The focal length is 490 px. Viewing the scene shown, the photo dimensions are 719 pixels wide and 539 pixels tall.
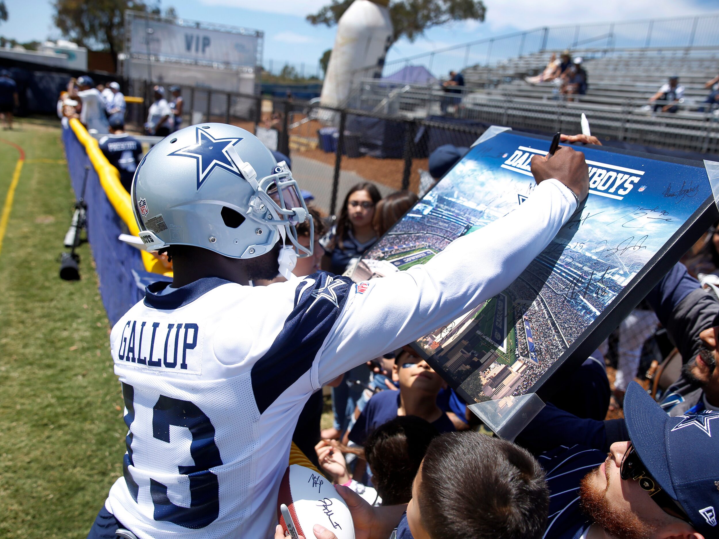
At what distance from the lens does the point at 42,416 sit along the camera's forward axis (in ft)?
13.2

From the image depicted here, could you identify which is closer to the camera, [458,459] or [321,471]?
[458,459]

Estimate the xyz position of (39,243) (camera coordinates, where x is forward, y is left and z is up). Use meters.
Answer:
(8.26, 5.36, 0.44)

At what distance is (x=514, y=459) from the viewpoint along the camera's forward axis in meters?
1.28

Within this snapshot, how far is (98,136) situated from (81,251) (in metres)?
1.92

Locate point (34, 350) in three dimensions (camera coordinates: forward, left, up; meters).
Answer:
(5.03, 3.31, -0.82)

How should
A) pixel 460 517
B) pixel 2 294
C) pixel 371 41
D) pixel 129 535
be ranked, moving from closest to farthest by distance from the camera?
pixel 460 517, pixel 129 535, pixel 2 294, pixel 371 41

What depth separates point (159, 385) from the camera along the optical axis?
1377mm

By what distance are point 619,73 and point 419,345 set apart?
74.3ft

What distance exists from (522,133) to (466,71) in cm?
2891

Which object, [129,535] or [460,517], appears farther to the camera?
[129,535]

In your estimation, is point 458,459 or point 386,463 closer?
point 458,459

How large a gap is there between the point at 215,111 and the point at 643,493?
85.1 ft

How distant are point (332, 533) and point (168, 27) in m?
31.0

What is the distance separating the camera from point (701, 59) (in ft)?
61.2

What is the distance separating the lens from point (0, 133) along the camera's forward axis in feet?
66.3

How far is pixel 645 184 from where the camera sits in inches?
57.1

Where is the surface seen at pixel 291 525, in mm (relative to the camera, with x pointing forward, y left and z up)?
(1365, 190, -716)

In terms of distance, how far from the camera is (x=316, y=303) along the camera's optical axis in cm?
129

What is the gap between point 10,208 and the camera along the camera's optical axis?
997cm

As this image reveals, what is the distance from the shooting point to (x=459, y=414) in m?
2.57

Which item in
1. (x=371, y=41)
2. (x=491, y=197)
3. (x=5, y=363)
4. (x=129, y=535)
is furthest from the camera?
(x=371, y=41)

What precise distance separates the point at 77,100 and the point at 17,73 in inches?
603
